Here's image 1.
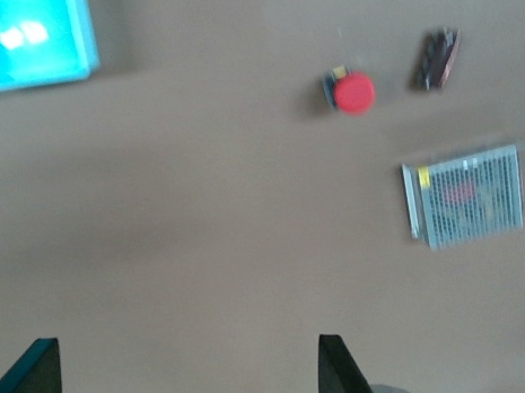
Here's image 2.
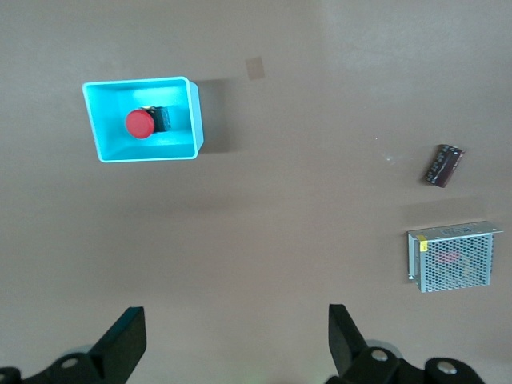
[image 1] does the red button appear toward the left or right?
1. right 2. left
1.
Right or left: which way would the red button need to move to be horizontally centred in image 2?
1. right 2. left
1.
